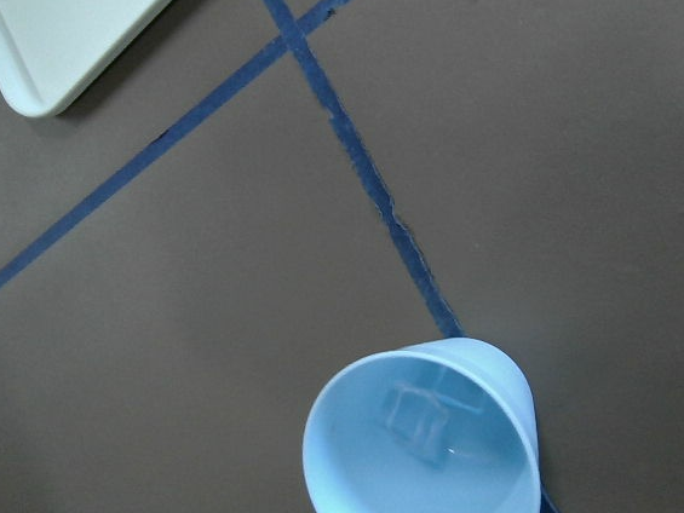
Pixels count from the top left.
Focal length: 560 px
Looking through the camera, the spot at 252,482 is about 0.30 m away.
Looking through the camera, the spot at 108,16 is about 0.32 m away.
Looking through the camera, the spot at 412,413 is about 0.24 m away.
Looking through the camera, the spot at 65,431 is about 0.36 m away.
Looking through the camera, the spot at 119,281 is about 0.33 m away.
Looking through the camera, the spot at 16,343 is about 0.37 m away.
